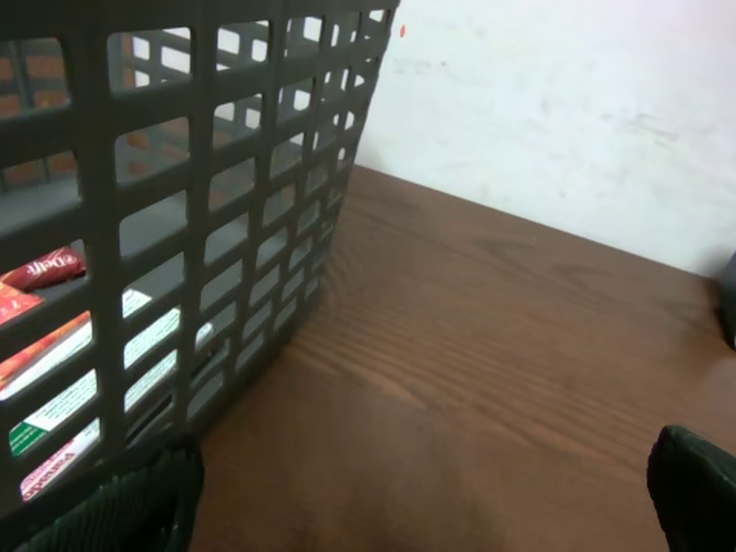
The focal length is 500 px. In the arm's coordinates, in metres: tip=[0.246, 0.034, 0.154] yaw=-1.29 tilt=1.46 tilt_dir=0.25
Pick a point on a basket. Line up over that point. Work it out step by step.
Basket: at (75, 132)
Where the gripper would land: below the image
Gap right in the image ≈ -0.084 m
Gap up in the image ≈ 0.045 m
Image right, in the arm's axes = (cos(yaw), sin(yaw)) = (cos(-1.29), sin(-1.29)) = (0.277, -0.961)
Image up, in the arm's axes = (-sin(yaw), cos(yaw)) = (0.961, 0.277)
Move = gap right × image right + gap up × image up = -0.084 × (0.277, -0.961) + 0.045 × (0.961, 0.277) = (0.020, 0.093) m
Goal = tip + move = (0.246, 0.034) + (0.020, 0.093) = (0.266, 0.127) m
Length of the move = √(0.020² + 0.093²) = 0.095 m
Lined up already (within 0.02 m)? 0.095 ≥ 0.02, so no
